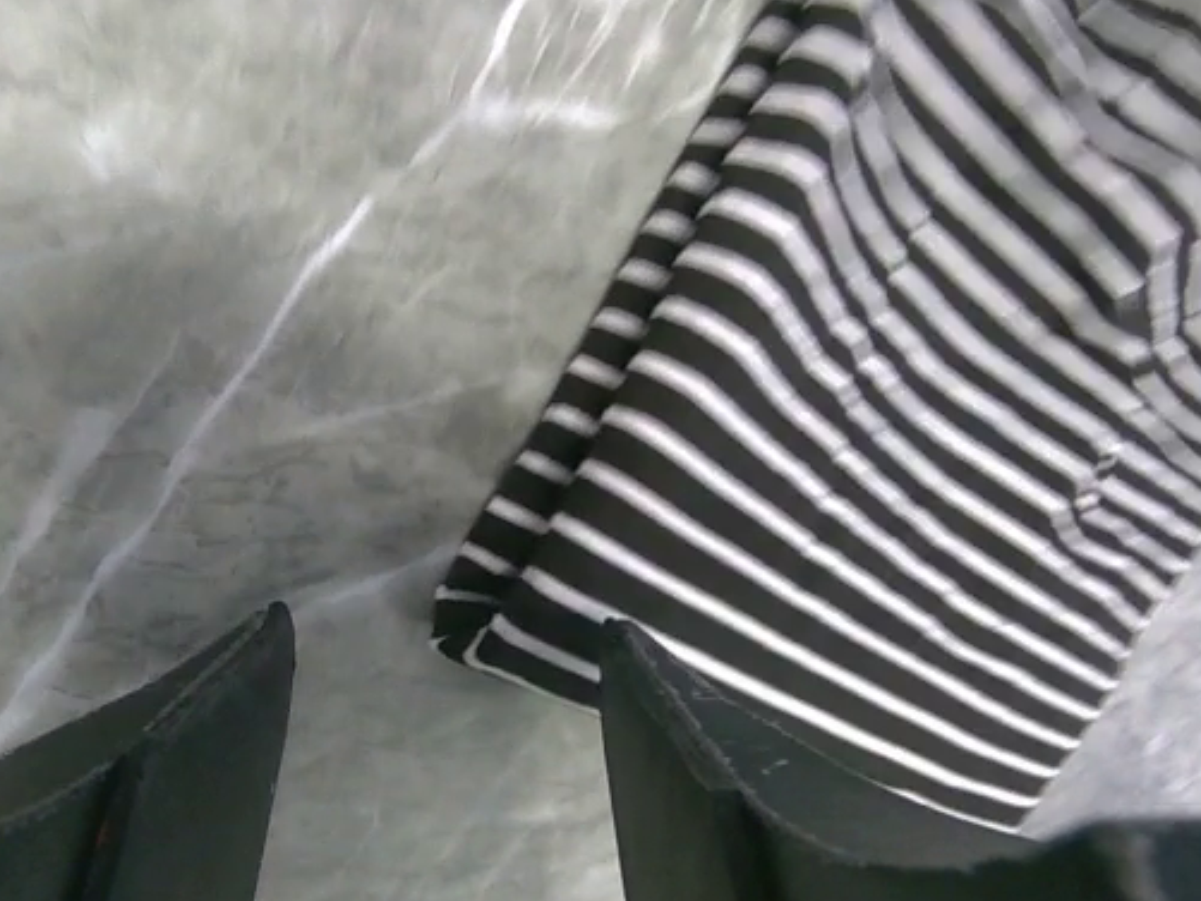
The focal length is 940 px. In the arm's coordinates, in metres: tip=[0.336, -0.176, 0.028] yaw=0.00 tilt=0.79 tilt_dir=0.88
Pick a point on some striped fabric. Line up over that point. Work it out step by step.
Striped fabric: pixel (892, 434)
Spot straight below the gripper: (392, 599)
Error right in the image ~ 0.095 m
Error up in the image ~ 0.024 m
Image right, in the arm's axes = (cos(yaw), sin(yaw)) = (cos(0.00), sin(0.00)) = (1.000, 0.000)
Image up, in the arm's axes = (-sin(yaw), cos(yaw)) = (0.000, 1.000)
Move = error right * image right + error up * image up = 0.095 * (1.000, 0.000) + 0.024 * (0.000, 1.000) = (0.095, 0.024) m
Goal = tip + move = (0.336, -0.176) + (0.095, 0.024) = (0.431, -0.152) m
Distance to move = sqrt(0.095**2 + 0.024**2) = 0.098 m
Lined up already (within 0.02 m)? 0.098 >= 0.02, so no
